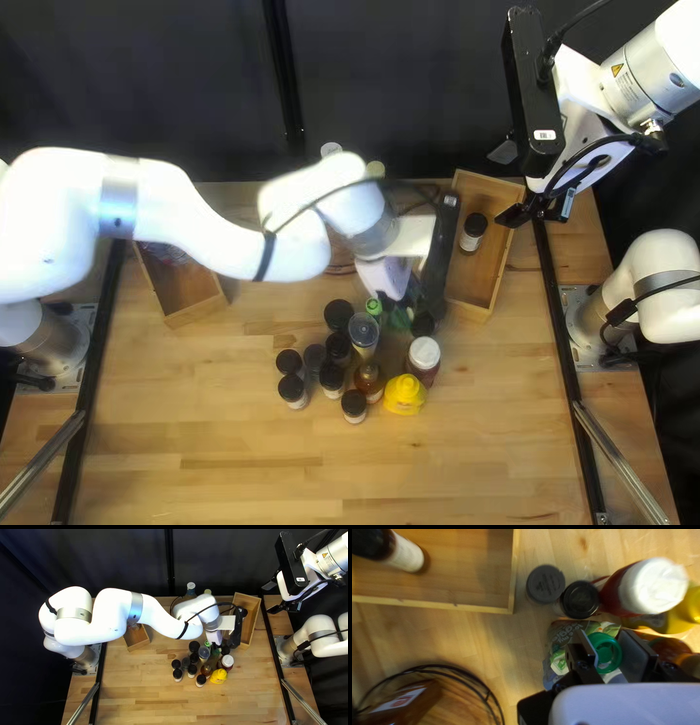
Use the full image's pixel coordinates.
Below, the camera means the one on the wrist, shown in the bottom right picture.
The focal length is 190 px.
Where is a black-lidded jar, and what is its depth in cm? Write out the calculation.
Location: (580, 600)
Edge pixels: (566, 615), (593, 585)
Apparent size = √((593 - 566)² + (615 - 585)²) = 40 px
True size ≈ 4.6 cm
Depth = focal length · true size / apparent size = 190 · 4.6 / 40 = 21.8 cm
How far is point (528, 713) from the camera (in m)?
0.095
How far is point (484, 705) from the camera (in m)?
0.320
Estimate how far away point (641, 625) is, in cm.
28.3
